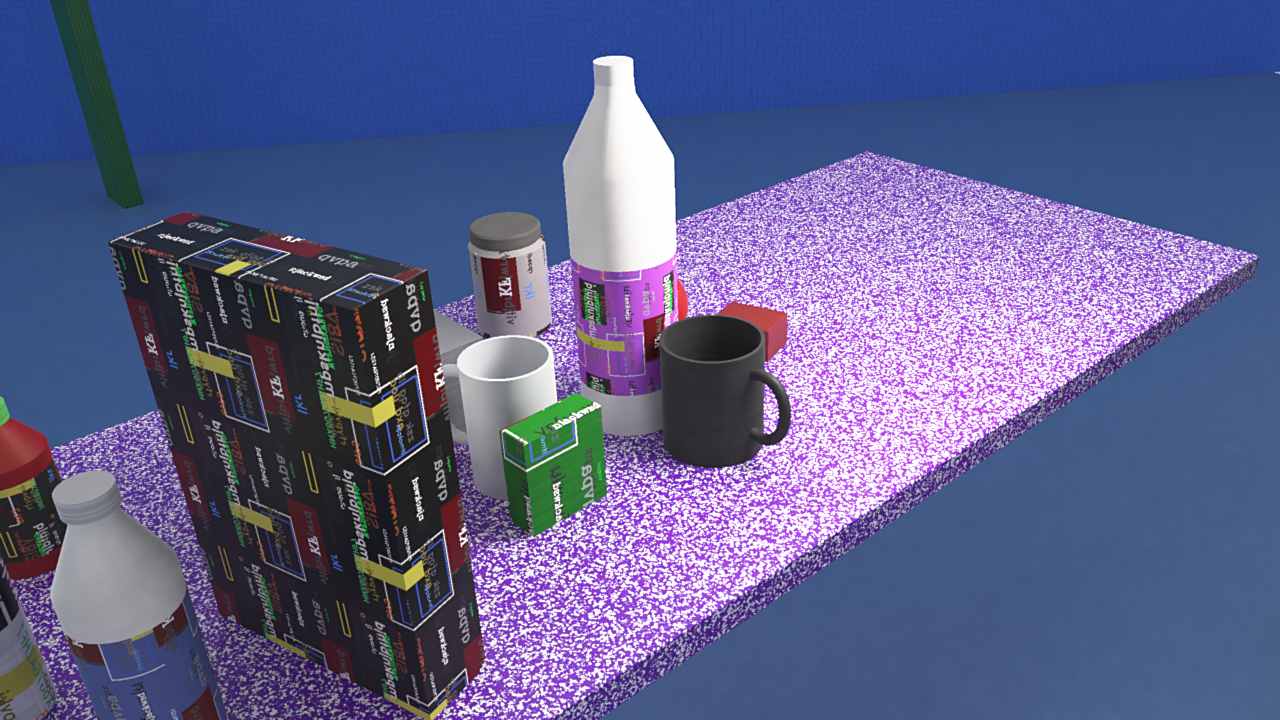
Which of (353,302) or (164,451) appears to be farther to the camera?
(164,451)

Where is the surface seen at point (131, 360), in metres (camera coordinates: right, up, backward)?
(-1.230, -0.001, -2.614)

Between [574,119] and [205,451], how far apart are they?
367.2cm

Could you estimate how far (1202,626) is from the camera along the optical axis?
1.677 m

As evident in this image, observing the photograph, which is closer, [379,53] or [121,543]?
[121,543]

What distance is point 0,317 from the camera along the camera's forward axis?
2.863 metres

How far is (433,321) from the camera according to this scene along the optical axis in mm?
578

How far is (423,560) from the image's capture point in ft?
2.025

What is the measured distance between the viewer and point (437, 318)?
3.098 feet

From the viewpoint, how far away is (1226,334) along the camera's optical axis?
2.496 meters

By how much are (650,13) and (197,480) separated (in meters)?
3.639

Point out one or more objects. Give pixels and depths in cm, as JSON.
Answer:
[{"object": "mug", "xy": [718, 392], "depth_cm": 85.1}, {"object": "box", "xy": [554, 463], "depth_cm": 80.4}]

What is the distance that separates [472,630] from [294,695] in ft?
0.402

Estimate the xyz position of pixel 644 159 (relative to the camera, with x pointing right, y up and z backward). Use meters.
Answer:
(0.003, 0.154, -0.827)

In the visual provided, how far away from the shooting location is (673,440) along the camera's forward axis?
89.3 centimetres

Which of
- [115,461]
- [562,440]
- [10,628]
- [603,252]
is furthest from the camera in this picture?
[115,461]

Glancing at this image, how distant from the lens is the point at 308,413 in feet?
1.919

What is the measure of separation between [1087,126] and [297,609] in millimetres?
3836
